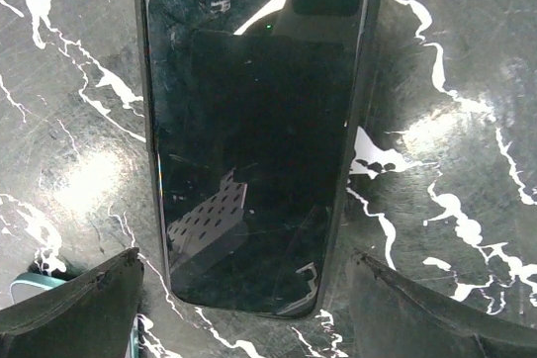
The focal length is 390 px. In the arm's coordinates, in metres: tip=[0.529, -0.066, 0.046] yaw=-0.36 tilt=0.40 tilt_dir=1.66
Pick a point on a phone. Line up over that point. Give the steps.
Phone: at (256, 67)
Where the gripper would land: (250, 236)
Gap right in the image ≈ 0.002 m
Gap up in the image ≈ 0.067 m
Image right, in the arm's axes = (cos(yaw), sin(yaw)) = (cos(-0.36), sin(-0.36)) = (0.936, -0.352)
Image up, in the arm's axes = (-sin(yaw), cos(yaw)) = (0.352, 0.936)
Move = gap right * image right + gap up * image up = 0.002 * (0.936, -0.352) + 0.067 * (0.352, 0.936) = (0.025, 0.062) m
Goal = tip + move = (0.529, -0.066) + (0.025, 0.062) = (0.554, -0.004) m
Length of the move = sqrt(0.025^2 + 0.062^2) = 0.067 m
Lined up already (within 0.02 m)? 0.067 >= 0.02, so no
